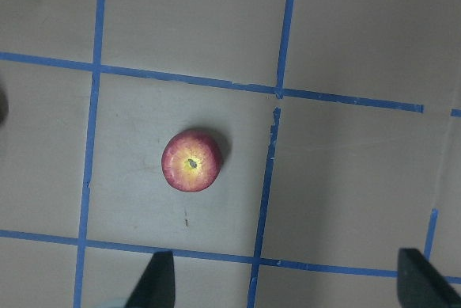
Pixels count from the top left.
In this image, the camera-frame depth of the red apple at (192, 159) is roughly 430 millimetres.
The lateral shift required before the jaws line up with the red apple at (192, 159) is 88 millimetres to the left.
